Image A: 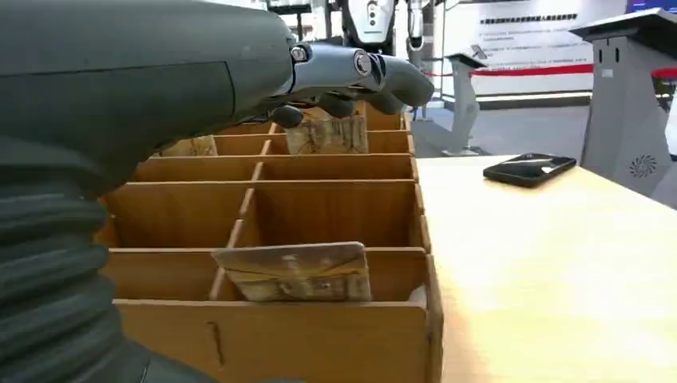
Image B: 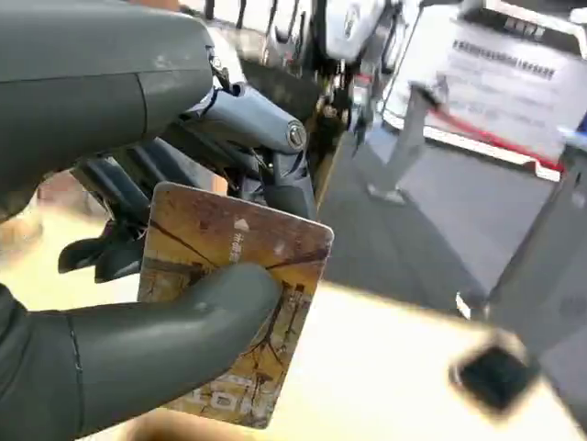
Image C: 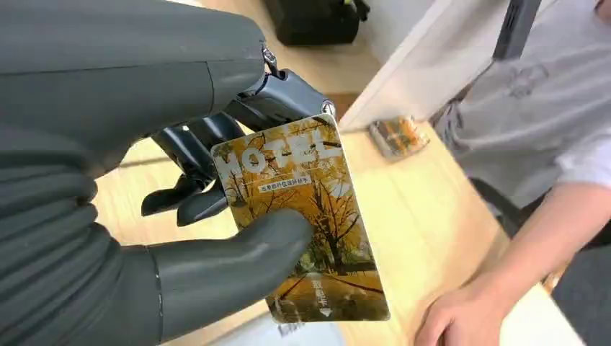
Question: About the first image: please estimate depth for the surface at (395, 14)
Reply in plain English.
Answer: Seen from the camera, the surface at (395, 14) lies at a depth of 2.26 m.

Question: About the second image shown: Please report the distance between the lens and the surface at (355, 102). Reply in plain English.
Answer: The camera sees the surface at (355, 102) at a depth of 2.39 m.

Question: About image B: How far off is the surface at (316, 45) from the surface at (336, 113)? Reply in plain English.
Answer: As the crow flies, the surface at (336, 113) to the surface at (316, 45) is 0.41 m.

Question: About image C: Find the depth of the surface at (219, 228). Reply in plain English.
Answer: The surface at (219, 228) is at a depth of 0.28 m.

